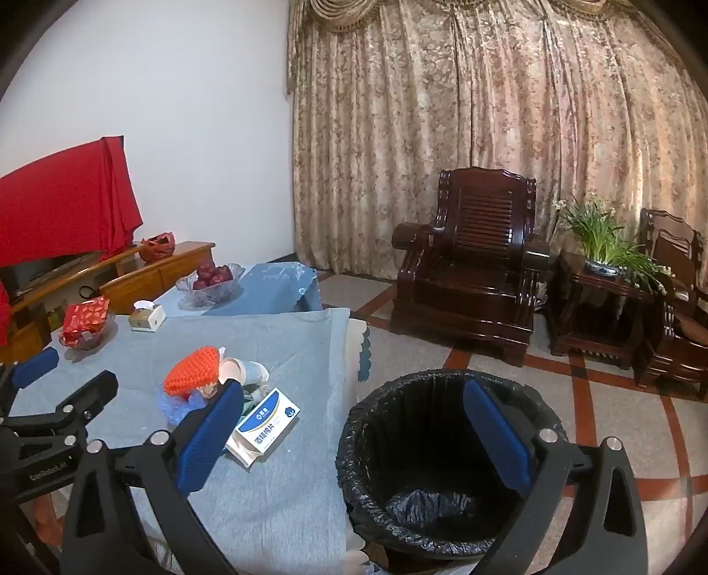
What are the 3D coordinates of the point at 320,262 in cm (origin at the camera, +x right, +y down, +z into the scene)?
(-34.4, -40.1, 274.0)

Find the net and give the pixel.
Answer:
(190, 369)

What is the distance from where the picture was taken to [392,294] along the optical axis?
6.961 feet

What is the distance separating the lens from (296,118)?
230.4cm

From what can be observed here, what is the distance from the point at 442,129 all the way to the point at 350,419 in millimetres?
2066

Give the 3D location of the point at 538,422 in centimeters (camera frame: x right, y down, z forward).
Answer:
(29.4, 19.3, 33.0)

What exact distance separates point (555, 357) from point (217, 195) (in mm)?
2644

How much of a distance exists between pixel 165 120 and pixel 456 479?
244.8 centimetres

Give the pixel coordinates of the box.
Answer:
[266, 425]

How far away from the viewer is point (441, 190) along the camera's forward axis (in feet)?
5.622

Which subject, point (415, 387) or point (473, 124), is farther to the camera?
point (473, 124)

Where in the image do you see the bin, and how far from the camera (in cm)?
(398, 442), 45.9 cm

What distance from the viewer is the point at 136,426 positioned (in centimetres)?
34.9

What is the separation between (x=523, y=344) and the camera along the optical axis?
115.6 centimetres

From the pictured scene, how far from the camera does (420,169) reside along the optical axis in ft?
6.297

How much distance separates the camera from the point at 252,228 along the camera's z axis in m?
2.305

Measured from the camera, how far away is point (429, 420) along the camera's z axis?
1.525ft

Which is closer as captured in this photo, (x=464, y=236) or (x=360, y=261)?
(x=464, y=236)

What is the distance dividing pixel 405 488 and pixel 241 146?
8.346 ft

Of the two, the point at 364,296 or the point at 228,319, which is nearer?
the point at 228,319
